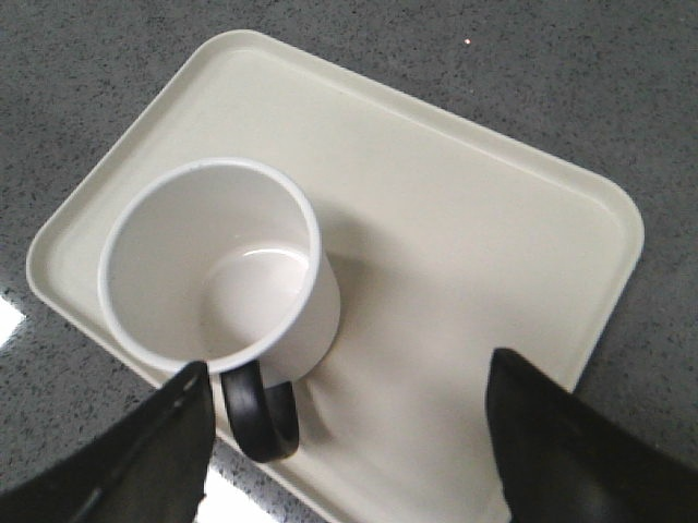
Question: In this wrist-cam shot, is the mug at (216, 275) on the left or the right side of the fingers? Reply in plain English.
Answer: Relative to the gripper, the mug at (216, 275) is on the left.

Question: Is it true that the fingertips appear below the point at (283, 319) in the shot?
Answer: Yes.

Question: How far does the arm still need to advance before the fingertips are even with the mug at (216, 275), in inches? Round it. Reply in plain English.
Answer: The along-axis distance from the fingertips to the mug at (216, 275) works out to 7 inches.

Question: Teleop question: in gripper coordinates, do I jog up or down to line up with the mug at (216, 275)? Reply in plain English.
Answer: In the gripper's own frame, pointing straight at the mug at (216, 275) requires the gripper to move down.

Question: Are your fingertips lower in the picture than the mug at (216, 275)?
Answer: Yes.

